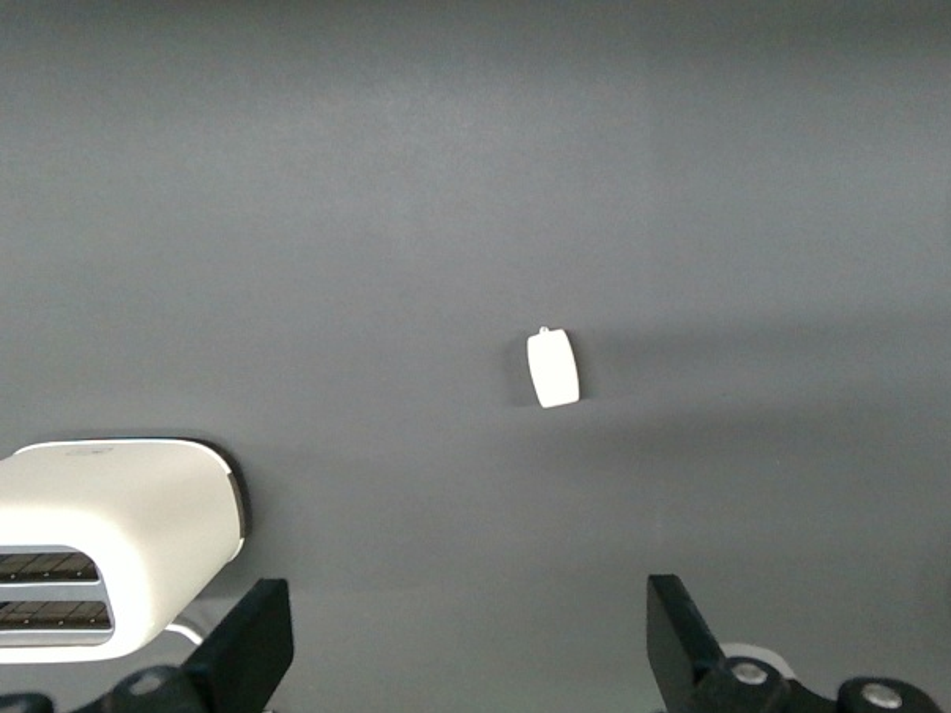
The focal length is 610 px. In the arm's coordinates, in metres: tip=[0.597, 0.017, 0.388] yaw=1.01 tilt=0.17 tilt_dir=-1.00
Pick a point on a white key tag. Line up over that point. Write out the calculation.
White key tag: at (554, 368)
Spot straight below the gripper: (528, 355)
Offset right in the picture ≈ 0.022 m
Offset up in the picture ≈ -0.009 m
Picture right, in the arm's axes = (cos(yaw), sin(yaw)) = (cos(1.01), sin(1.01)) = (0.532, 0.847)
Picture up, in the arm's axes = (-sin(yaw), cos(yaw)) = (-0.847, 0.532)
Move = offset right × picture right + offset up × picture up = 0.022 × (0.532, 0.847) + (-0.009) × (-0.847, 0.532) = (0.019, 0.014) m
Target = tip + move = (0.597, 0.017) + (0.019, 0.014) = (0.616, 0.031) m
Distance to move = √(0.019² + 0.014²) = 0.024 m
Already lined up (within 0.02 m)? 0.024 ≥ 0.02, so no
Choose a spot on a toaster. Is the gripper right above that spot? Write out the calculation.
Toaster: at (111, 537)
Spot straight below the gripper: (528, 355)
Offset right in the picture ≈ -0.295 m
Offset up in the picture ≈ -0.105 m
Picture right, in the arm's axes = (cos(yaw), sin(yaw)) = (cos(1.01), sin(1.01)) = (0.532, 0.847)
Picture up, in the arm's axes = (-sin(yaw), cos(yaw)) = (-0.847, 0.532)
Move = offset right × picture right + offset up × picture up = -0.295 × (0.532, 0.847) + (-0.105) × (-0.847, 0.532) = (-0.068, -0.306) m
Target = tip + move = (0.597, 0.017) + (-0.068, -0.306) = (0.529, -0.289) m
Distance to move = √((-0.068)² + (-0.306)²) = 0.313 m
Lined up (within 0.02 m)? 0.313 ≥ 0.02, so no
